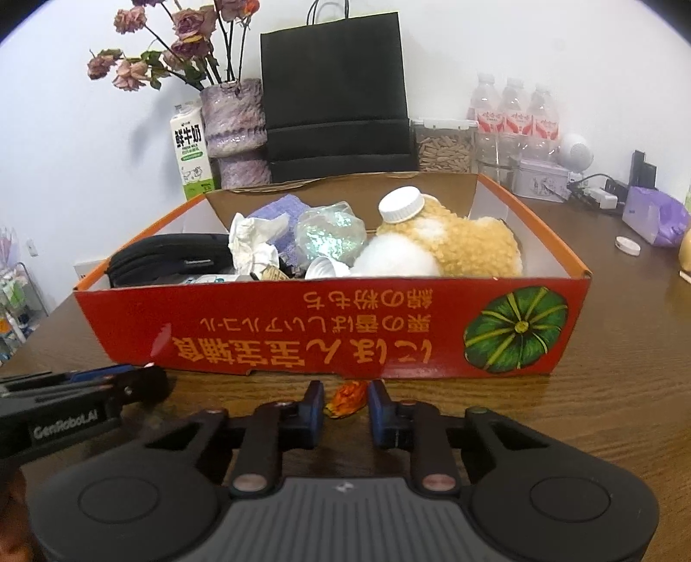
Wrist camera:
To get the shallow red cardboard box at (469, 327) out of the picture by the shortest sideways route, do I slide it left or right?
Right.
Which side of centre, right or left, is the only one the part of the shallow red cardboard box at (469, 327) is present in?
Right.
